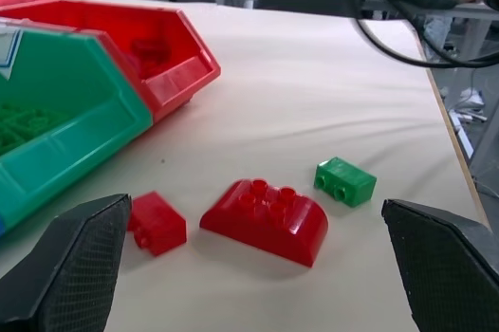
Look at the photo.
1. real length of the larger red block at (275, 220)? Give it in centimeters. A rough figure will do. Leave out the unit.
6
